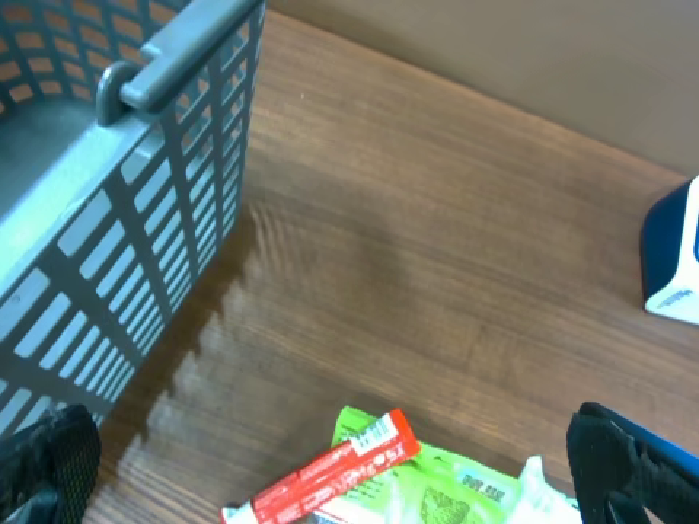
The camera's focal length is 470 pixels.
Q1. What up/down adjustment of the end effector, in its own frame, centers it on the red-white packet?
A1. down 7.7 in

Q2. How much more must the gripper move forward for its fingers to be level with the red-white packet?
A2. 6.8 in

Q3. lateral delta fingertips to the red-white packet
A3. right 1.3 in

